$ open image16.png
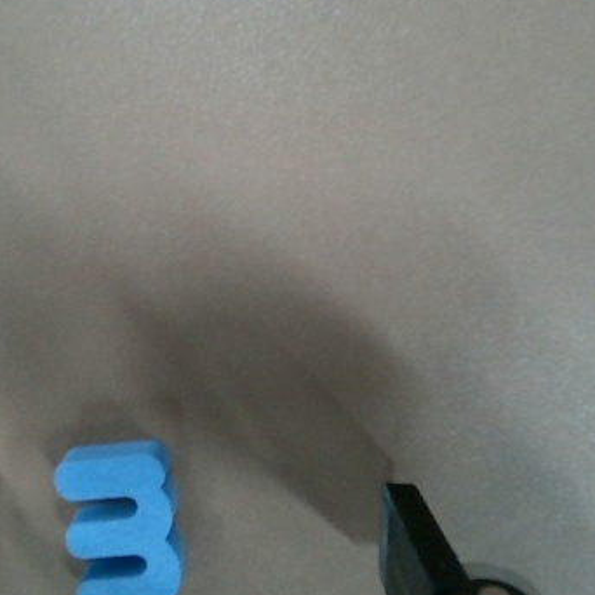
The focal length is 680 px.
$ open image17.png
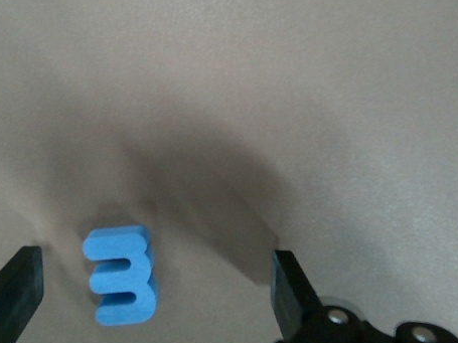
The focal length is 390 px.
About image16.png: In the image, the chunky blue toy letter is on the left.
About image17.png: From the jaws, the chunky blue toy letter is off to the left as seen in the photo.
